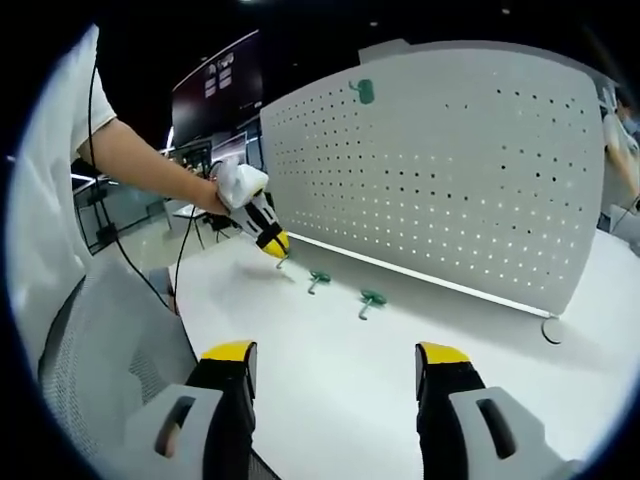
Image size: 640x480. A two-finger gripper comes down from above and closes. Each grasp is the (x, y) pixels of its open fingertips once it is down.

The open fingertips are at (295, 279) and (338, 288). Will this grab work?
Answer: No

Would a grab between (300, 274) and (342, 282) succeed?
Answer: Yes

